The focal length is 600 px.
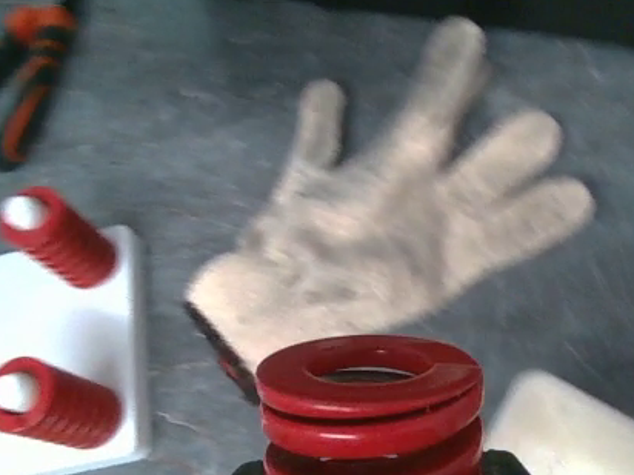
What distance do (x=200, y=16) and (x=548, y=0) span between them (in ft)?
0.715

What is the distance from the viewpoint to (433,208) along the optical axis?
0.990 feet

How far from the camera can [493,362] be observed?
0.270m

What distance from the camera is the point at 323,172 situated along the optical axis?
0.313m

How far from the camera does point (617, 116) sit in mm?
316

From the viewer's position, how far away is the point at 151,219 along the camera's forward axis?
344mm

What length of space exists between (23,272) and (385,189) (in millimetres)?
193

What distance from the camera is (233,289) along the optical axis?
0.939 feet

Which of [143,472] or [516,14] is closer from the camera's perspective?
[143,472]

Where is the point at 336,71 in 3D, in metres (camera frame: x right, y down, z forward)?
(0.011, -0.097, 0.367)

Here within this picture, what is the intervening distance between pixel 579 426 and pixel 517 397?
2.3 centimetres

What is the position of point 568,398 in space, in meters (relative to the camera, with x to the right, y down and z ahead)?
(0.081, 0.052, 0.188)

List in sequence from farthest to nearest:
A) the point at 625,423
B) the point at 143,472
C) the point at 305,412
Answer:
the point at 143,472, the point at 625,423, the point at 305,412

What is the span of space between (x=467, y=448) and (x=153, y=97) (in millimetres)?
352

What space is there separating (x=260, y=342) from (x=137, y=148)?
157mm

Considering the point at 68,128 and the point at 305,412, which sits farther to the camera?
the point at 68,128

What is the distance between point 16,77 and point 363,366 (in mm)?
408

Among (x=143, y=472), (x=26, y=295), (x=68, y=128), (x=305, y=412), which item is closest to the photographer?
(x=305, y=412)

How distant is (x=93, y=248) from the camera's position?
29.8 cm

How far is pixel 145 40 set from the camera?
0.411 m

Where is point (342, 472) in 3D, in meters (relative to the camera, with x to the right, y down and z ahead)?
(0.003, 0.028, 0.071)

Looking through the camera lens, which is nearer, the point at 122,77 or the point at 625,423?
the point at 625,423

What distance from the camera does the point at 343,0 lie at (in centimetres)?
37.8
